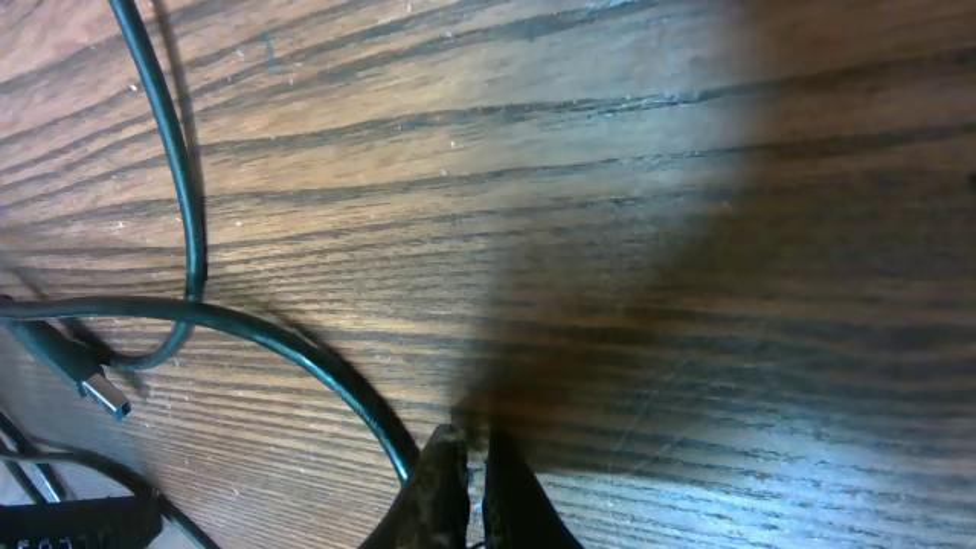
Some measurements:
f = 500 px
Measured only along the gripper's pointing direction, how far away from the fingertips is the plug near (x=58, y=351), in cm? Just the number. 5.3
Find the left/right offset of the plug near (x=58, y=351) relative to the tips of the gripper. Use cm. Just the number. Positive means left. 12.9
